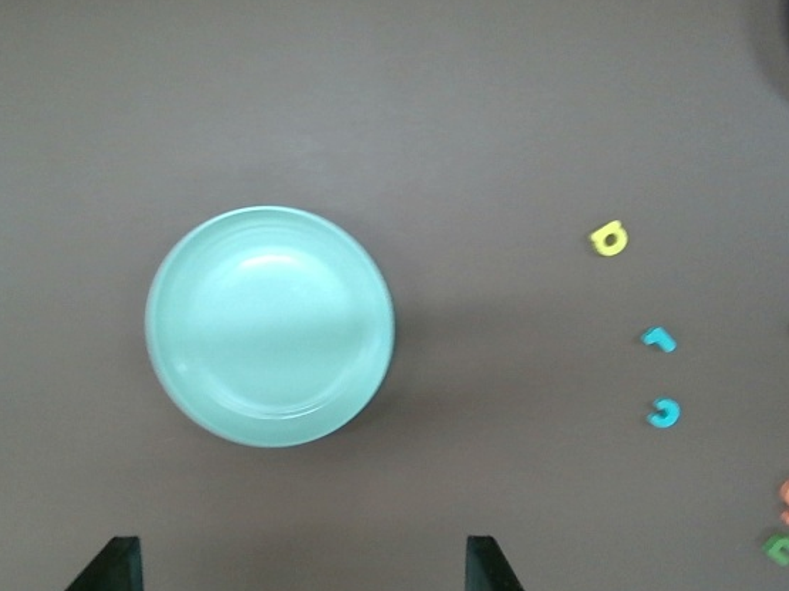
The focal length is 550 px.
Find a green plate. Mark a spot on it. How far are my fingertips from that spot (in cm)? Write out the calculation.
Where the fingertips would meet: at (305, 548), depth ≈ 16.4 cm
Green plate: at (270, 323), depth ≈ 46.4 cm
Forward = object depth - fingertip depth = 46.4 - 16.4 = 30.0 cm
Right of the fingertips ≈ -4.8 cm
Down from the fingertips ≈ -7.6 cm
Distance = √(forward² + right² + down²) = √(30.0² + (-4.8)² + (-7.6)²) = 31.3 cm
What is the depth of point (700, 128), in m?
0.438
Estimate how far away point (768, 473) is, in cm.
49.3
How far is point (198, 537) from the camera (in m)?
0.508
